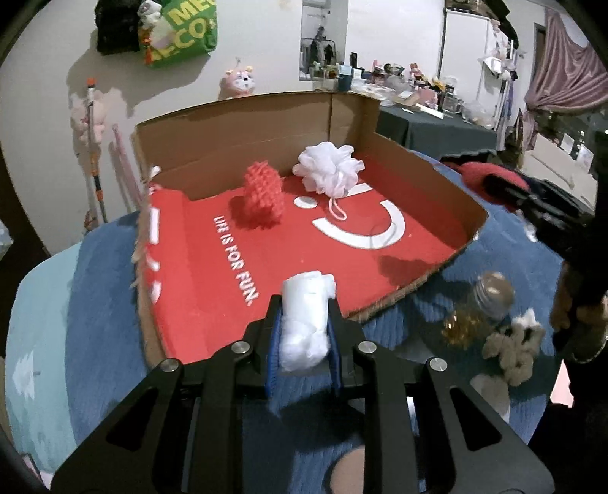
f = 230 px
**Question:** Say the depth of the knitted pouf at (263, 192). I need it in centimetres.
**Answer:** 25.6 centimetres

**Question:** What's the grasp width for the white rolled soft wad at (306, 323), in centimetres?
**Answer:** 2.0 centimetres

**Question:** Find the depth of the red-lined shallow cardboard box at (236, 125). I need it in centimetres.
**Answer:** 27.6 centimetres

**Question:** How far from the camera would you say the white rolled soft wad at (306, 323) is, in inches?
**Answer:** 3.7 inches

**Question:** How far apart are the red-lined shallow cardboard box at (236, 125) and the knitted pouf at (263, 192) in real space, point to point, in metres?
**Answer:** 0.110 metres

